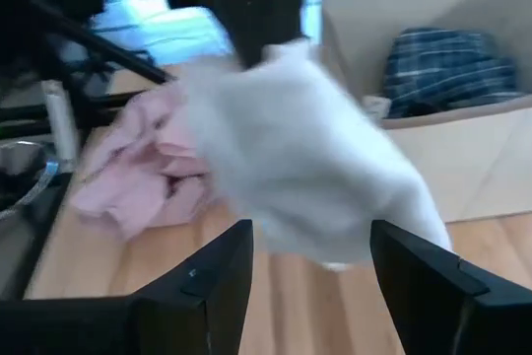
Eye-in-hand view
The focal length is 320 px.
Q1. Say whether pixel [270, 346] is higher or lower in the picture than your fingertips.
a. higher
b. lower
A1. b.

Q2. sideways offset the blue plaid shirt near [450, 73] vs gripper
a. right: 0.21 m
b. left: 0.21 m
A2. a.

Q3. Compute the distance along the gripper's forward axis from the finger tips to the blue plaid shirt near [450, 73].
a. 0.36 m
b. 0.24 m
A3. a.

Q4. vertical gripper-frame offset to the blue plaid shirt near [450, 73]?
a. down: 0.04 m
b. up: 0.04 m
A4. b.

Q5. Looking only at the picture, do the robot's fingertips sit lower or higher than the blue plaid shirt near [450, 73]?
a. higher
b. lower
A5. b.

